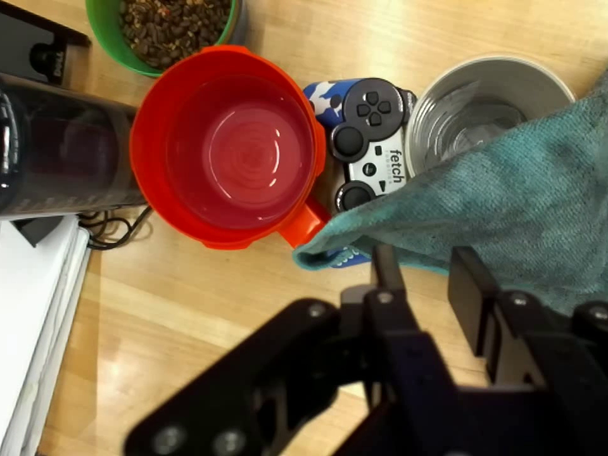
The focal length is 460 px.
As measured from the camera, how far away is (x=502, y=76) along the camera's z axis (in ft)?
0.898

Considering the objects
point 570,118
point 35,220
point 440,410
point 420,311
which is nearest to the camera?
point 440,410

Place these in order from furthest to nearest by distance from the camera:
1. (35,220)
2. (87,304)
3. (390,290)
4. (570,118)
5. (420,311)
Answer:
1. (87,304)
2. (35,220)
3. (420,311)
4. (570,118)
5. (390,290)

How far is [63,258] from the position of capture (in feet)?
1.447

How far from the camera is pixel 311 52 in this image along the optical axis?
1.298 feet

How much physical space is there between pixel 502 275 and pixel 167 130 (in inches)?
10.64

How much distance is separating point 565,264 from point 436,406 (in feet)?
0.696

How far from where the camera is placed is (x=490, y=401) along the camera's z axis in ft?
0.291

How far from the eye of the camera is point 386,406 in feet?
0.287

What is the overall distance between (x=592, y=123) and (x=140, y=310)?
0.401 metres

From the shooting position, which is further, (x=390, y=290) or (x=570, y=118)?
(x=570, y=118)

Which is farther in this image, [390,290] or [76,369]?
[76,369]

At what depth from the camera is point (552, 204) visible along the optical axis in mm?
234

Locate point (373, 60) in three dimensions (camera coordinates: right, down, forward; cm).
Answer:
(5.8, -14.0, 38.4)

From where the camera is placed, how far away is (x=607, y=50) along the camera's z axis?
1.108 ft

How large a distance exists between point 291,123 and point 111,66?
18.6 centimetres

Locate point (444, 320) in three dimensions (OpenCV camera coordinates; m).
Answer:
(0.118, 0.078, 0.383)

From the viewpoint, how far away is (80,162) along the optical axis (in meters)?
0.326

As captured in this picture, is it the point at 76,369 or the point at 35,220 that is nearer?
the point at 35,220

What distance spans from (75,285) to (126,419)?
141 mm

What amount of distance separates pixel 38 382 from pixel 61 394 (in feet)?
0.124

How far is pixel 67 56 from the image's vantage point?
0.447 meters

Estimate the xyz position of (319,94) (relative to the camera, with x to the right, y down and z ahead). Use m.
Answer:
(0.013, -0.105, 0.363)
